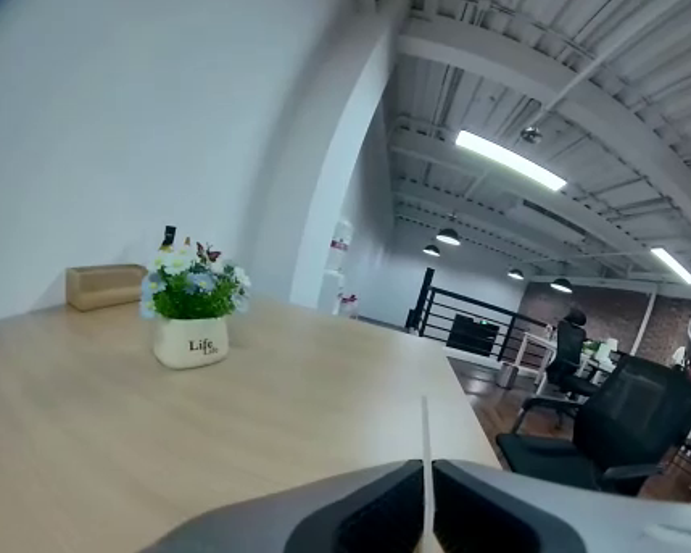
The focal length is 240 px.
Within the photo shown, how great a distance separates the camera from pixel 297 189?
4.225ft

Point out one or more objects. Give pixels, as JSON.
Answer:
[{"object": "thin card", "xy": [424, 476]}]

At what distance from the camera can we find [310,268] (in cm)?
147.3

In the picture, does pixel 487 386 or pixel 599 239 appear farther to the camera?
pixel 599 239

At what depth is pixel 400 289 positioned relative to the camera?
4.336 meters

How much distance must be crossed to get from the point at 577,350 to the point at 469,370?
1384 mm

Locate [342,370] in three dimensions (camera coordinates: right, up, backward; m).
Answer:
(-0.012, -0.185, -0.471)

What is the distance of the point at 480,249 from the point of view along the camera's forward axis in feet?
13.211

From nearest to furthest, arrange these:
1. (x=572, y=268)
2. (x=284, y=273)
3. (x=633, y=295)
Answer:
1. (x=284, y=273)
2. (x=633, y=295)
3. (x=572, y=268)

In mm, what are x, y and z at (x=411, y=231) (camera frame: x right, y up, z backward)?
(1153, 843, -4348)

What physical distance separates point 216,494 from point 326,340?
0.484 meters

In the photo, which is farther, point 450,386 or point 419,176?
point 419,176

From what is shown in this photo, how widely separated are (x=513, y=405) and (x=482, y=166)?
2848mm

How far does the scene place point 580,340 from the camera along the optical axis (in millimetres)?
1622

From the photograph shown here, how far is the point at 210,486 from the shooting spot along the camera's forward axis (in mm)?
164

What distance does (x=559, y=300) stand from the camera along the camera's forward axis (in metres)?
3.433

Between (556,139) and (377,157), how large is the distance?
2.018 meters

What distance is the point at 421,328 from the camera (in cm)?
318.2
